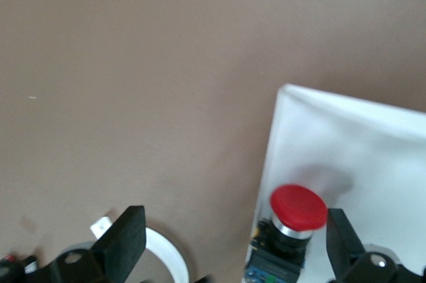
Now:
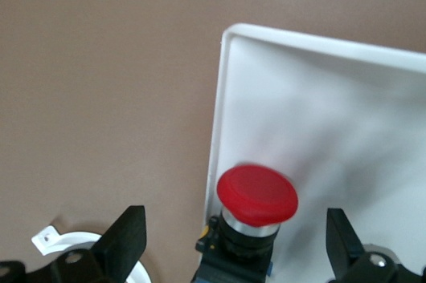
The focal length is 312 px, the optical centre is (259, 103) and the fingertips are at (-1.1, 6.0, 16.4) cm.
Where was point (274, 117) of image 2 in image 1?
[314, 151]
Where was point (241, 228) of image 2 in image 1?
[286, 232]
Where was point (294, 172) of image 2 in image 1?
[325, 192]
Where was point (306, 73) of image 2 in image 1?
[337, 120]
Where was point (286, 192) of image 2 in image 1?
[319, 207]
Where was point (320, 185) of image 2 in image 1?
[344, 202]
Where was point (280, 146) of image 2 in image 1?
[316, 172]
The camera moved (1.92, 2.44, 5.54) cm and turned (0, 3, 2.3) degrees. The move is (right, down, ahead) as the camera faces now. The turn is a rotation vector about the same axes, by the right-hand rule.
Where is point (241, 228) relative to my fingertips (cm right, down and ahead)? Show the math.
Match in image 1: (286, 232)
Lens distortion: small
With the camera's turn undone = (286, 232) rotated by (0, -3, -2.3) degrees = (275, 231)
Shift in x = 275 - 241 = 34 px
Pixels from centre = 275 - 259 = 16 px
Depth = (focal length · move right - pixels from centre · move ahead) / shift = (312 · 1.92 - 16 · 5.54) / 34 = (599.04 - 88.64) / 34 = 510.4 / 34 = 15.0 cm
Right of the camera = (x - centre x) · depth / focal length = (241 - 259) · 15.0 / 312 = -0.9 cm
Down from the camera = (y - centre y) · depth / focal length = (228 - 103) · 15.0 / 312 = 6.0 cm
From the fingertips = (right, down, depth) - fingertips = (-0.9, 6.0, 15.0) - (-1.1, 6.0, 16.4) = (0.2, 0.0, -1.4) cm
Between the fingers? yes
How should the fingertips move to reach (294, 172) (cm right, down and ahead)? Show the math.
Match in image 1: (325, 192)
Lens distortion: small
With the camera's turn undone = (325, 192) rotated by (0, -3, -2.3) degrees = (312, 189)
Shift in x = 312 - 294 = 18 px
Pixels from centre = 312 - 259 = 53 px
Depth = (focal length · move right - pixels from centre · move ahead) / shift = (312 · 1.92 - 53 · 5.54) / 18 = (599.04 - 293.62) / 18 = 305.42 / 18 = 17.0 cm
Right of the camera = (x - centre x) · depth / focal length = (294 - 259) · 17.0 / 312 = 1.9 cm
Down from the camera = (y - centre y) · depth / focal length = (172 - 103) · 17.0 / 312 = 3.8 cm
From the fingertips = (right, down, depth) - fingertips = (1.9, 3.8, 17.0) - (-1.1, 6.0, 16.4) = (3.0, -2.2, 0.6) cm
Between the fingers? no
